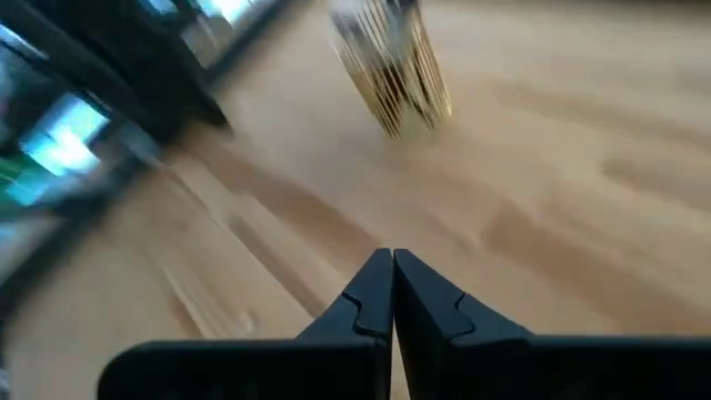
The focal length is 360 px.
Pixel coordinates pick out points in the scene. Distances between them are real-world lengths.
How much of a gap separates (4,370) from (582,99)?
0.718 meters

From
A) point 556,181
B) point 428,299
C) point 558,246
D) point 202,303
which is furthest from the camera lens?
point 202,303

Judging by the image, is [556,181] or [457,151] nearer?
[556,181]

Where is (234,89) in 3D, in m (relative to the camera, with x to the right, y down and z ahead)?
(-0.197, -0.172, 0.554)

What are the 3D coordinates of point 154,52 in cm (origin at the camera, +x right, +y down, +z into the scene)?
(-18.2, -13.0, 31.3)

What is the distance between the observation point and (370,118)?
40.1 cm

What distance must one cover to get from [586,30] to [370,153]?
0.234 metres

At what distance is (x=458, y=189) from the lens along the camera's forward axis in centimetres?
31.3

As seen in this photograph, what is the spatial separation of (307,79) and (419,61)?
0.220 metres

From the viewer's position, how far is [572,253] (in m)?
0.251

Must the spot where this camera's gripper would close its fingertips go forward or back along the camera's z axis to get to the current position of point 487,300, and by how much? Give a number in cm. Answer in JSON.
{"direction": "forward", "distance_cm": 15.1}

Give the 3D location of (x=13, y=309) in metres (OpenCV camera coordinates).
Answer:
(-0.498, 0.154, 0.511)

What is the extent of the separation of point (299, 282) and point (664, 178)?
0.297 metres

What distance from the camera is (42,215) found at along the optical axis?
0.494m

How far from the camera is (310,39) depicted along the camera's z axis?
0.534 meters

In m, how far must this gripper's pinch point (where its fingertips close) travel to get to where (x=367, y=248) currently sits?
0.215

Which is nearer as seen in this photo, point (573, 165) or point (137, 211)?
point (573, 165)

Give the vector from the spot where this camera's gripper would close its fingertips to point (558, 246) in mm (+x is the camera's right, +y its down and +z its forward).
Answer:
(129, 14, 149)

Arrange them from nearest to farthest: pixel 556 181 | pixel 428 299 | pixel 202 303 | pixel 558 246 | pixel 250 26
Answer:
1. pixel 428 299
2. pixel 558 246
3. pixel 556 181
4. pixel 202 303
5. pixel 250 26

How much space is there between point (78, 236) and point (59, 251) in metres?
0.033

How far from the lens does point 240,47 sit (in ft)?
1.943

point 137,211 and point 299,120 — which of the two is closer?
point 299,120

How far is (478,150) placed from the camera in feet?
1.062

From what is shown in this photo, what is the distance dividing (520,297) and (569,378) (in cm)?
23.9

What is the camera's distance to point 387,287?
0.079 metres

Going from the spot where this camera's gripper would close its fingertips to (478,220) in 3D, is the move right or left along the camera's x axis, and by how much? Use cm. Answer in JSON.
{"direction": "right", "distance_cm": 8.3}

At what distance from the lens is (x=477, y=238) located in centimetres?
28.6
